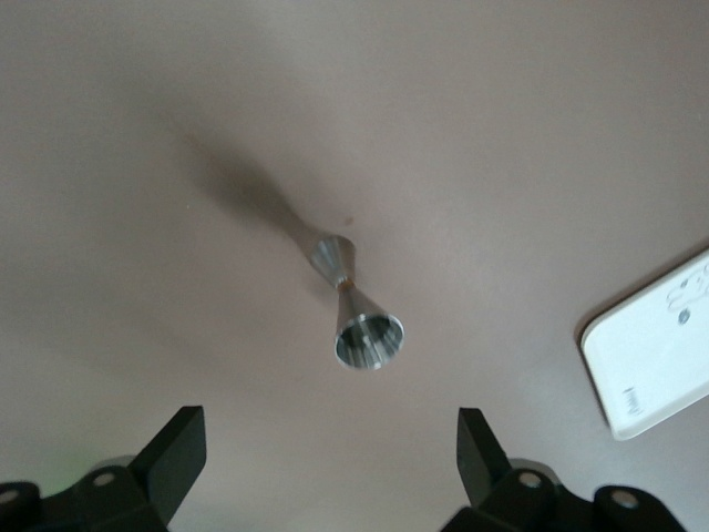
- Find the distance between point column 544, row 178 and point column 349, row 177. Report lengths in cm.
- ~18.2cm
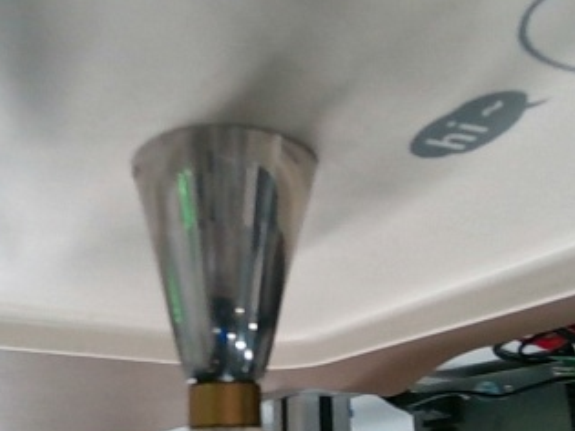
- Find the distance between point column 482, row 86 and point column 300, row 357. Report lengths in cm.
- ~21.4cm
